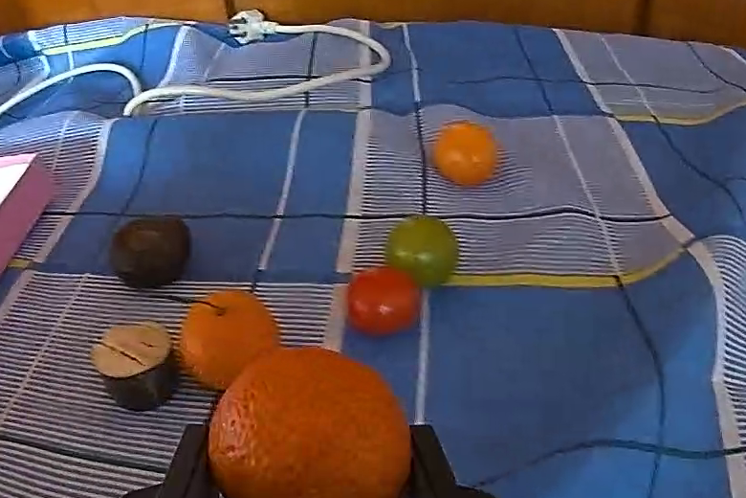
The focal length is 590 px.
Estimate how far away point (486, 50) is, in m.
0.416
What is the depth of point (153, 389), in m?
0.219
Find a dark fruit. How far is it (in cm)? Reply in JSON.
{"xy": [150, 251], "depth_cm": 27.2}
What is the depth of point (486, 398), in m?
0.210
